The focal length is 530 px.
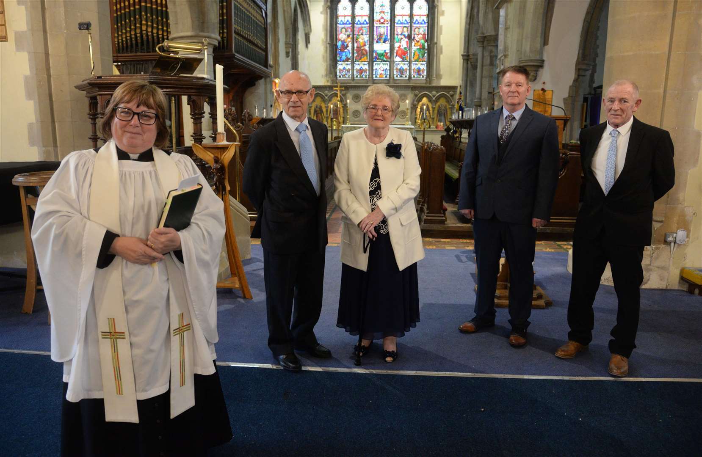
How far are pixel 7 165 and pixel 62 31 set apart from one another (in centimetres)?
138

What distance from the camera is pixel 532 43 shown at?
884 centimetres

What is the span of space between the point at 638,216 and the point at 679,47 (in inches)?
79.5

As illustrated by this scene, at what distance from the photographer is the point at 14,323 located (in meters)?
3.43

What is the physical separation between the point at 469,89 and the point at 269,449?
14.8 m

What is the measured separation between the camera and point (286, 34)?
14070 mm

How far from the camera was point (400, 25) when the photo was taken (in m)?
18.7

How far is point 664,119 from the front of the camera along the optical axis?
4.02 m

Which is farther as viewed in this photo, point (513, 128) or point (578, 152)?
point (578, 152)

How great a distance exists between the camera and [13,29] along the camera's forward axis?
4.72 meters

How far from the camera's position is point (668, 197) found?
4.16 m

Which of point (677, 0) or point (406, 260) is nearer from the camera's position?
point (406, 260)

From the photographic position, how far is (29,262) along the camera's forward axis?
3562 mm

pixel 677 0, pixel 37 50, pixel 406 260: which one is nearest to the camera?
pixel 406 260

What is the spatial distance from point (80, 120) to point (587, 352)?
4741 millimetres

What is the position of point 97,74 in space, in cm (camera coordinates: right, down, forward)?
(-237, -144, 491)

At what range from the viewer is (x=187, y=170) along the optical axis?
1.79 meters

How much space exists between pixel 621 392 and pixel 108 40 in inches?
202

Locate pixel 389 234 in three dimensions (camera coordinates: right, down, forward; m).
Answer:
(0.20, 0.03, 2.74)

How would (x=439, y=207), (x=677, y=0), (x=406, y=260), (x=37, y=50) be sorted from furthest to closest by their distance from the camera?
(x=439, y=207) → (x=37, y=50) → (x=677, y=0) → (x=406, y=260)

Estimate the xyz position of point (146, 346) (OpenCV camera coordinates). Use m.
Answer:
(-0.65, 0.38, 1.68)

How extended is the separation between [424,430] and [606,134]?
1.82 m

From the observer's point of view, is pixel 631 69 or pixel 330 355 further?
pixel 631 69
